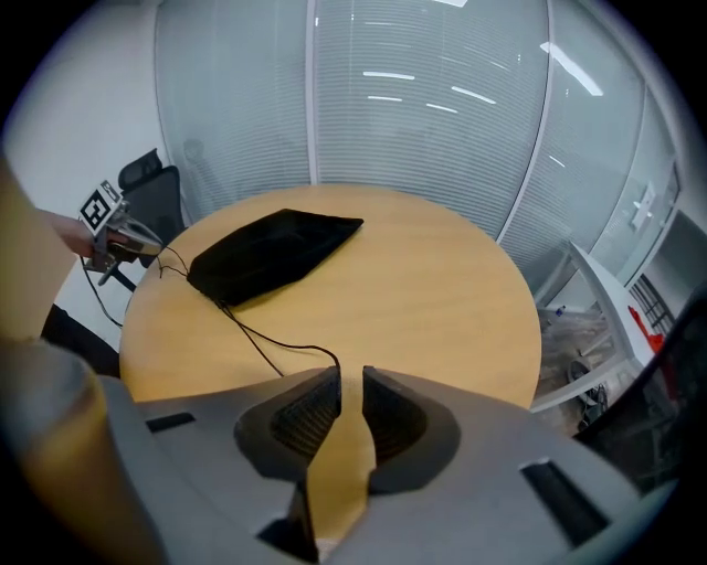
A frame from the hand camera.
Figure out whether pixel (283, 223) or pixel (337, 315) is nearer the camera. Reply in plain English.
Pixel (337, 315), I think.
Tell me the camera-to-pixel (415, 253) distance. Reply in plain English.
31.5 cm or so.
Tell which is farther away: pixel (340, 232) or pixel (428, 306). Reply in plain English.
Pixel (340, 232) lies farther out.
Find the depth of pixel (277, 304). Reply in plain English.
I'd estimate 21.3 cm.
